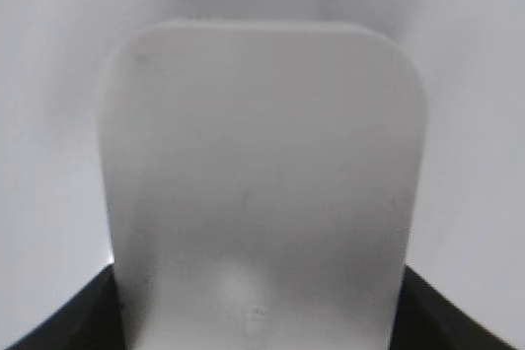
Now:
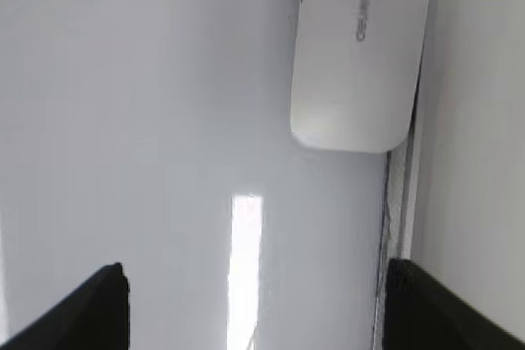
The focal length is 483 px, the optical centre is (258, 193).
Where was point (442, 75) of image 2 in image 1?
out of view
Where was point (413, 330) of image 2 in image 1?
on the gripper
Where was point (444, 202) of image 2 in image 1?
out of view
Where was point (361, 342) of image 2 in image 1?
out of view
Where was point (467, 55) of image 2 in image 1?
out of view
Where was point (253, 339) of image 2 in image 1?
out of view
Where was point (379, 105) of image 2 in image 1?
out of view
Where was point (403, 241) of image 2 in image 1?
out of view
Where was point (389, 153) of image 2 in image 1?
out of view
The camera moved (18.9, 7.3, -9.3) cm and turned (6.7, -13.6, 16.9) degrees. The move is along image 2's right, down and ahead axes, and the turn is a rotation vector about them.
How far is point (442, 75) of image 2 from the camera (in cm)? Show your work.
In image 1: out of view, so can't triangulate
Estimated depth ≈ 27.4 cm
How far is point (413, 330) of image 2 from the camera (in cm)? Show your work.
In image 1: it moves with the camera, so can't triangulate
Estimated depth ≈ 9.8 cm
